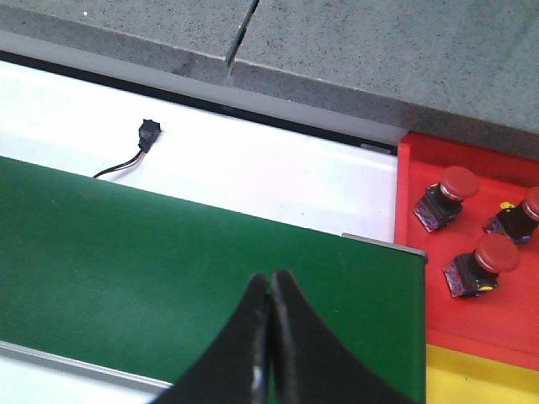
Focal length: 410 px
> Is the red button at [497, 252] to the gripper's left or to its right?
right
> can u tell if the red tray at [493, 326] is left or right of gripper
right
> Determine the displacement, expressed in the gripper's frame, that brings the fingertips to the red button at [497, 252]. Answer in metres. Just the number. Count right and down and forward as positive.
[0.201, 0.108, 0.224]
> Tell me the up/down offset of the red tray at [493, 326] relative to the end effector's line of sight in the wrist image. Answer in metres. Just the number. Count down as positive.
0.194
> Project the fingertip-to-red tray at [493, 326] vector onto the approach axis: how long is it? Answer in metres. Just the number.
0.234
